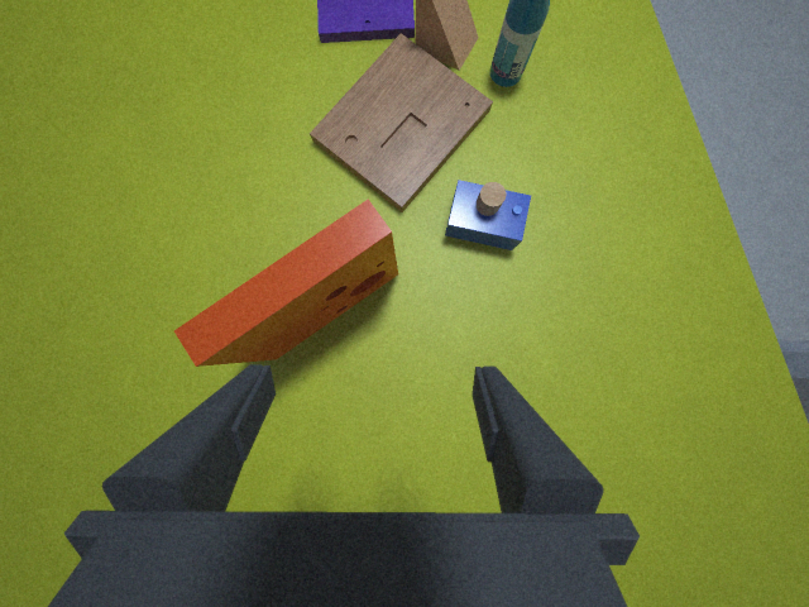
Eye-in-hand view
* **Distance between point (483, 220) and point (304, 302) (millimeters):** 243
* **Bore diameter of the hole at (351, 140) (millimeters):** 16
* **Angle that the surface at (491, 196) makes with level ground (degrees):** 1
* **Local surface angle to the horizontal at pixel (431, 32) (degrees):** 90
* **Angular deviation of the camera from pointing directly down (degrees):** 7
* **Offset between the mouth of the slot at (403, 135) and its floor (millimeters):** 7
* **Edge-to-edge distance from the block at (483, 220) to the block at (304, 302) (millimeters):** 81
